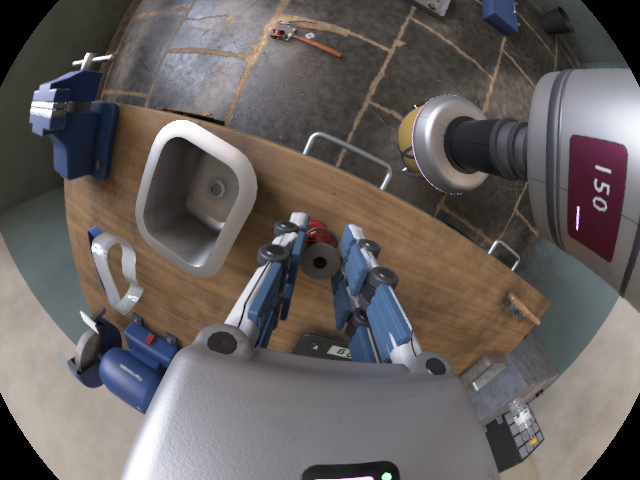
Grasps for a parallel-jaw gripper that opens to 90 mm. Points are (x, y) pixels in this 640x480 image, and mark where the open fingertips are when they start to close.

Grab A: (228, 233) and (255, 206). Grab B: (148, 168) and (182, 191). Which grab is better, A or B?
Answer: B

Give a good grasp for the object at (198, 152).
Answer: [[221, 214], [260, 226]]

